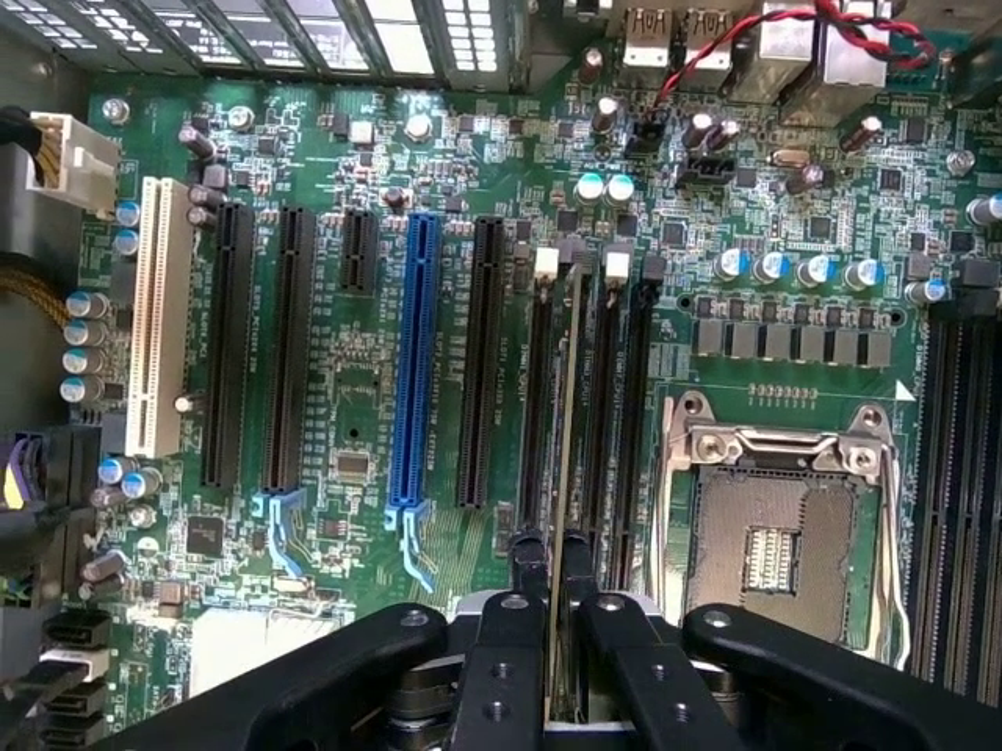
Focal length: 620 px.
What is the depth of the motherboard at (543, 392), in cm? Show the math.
Actual span ≈ 27.1 cm
Endpoints: (79, 402), (921, 385)
Span in the image = √((921 − 79)² + (402 − 385)²) = 842 px
Depth = focal length × actual span ÷ span in the image = 620 × 27.1 ÷ 842 = 20.0 cm
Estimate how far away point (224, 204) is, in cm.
18.9
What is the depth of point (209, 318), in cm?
20.0
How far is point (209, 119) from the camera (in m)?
0.200
